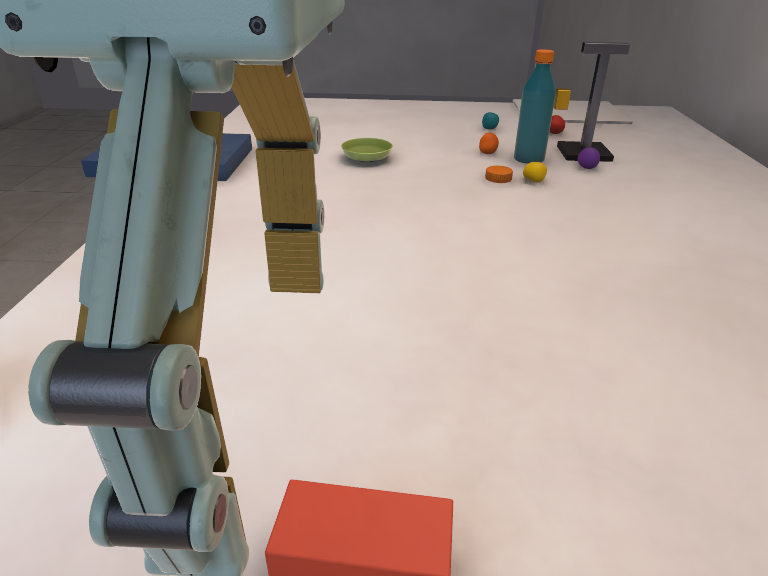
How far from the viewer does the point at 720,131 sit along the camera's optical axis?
1.64 metres

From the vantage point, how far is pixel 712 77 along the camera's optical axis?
1.70 meters

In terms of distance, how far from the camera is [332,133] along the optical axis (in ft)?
4.48

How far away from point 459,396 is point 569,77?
3.16 metres

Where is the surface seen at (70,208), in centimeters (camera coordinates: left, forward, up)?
(159.8, 285.1, 40.5)

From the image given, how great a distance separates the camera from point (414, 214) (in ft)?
3.15

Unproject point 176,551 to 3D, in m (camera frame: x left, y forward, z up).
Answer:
(0.062, 0.168, -0.079)

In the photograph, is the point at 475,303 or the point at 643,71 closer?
the point at 475,303

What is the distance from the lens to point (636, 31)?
90.33 inches

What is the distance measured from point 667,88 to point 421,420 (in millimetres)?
1940

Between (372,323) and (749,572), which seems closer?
(749,572)

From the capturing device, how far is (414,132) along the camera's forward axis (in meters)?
1.38

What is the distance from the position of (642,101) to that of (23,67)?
4430mm

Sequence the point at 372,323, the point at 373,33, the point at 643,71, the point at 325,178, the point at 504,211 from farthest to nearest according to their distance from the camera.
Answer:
the point at 373,33 > the point at 643,71 > the point at 325,178 > the point at 504,211 > the point at 372,323

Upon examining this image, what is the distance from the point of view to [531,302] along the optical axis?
72.7cm

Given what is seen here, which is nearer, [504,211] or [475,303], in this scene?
[475,303]

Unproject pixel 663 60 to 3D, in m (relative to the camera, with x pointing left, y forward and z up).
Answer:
(-1.017, 2.036, 0.828)

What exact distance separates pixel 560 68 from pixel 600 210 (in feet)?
9.36

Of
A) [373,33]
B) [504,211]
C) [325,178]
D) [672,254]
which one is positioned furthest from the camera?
[373,33]

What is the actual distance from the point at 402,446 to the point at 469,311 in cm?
24.2

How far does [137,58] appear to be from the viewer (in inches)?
5.84

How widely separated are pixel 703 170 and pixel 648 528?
95.7 cm

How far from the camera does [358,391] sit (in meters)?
0.58
